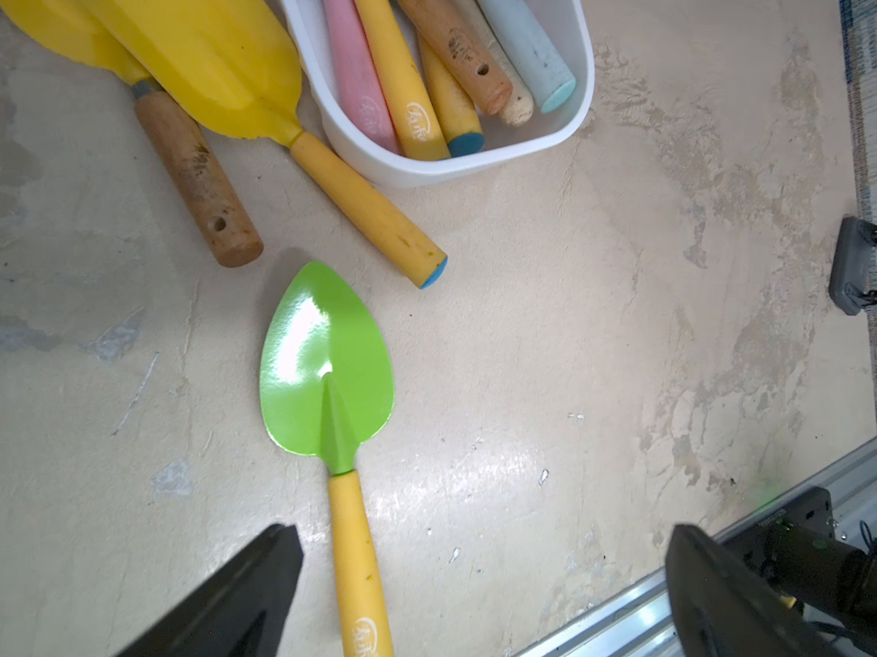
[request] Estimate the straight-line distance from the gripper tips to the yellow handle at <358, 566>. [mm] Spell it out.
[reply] one hundred fifty millimetres
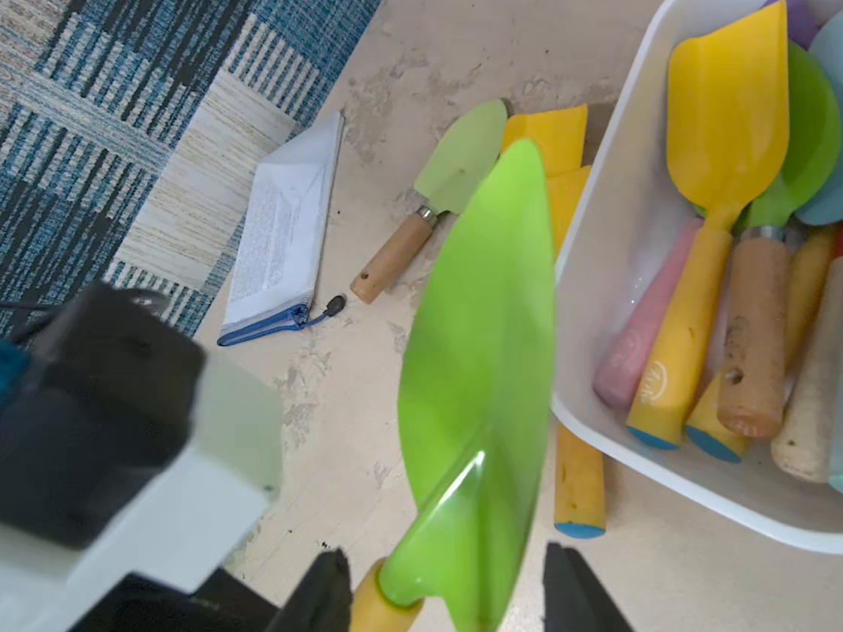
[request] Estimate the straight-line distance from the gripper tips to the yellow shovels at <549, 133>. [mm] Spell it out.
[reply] three hundred eleven millimetres
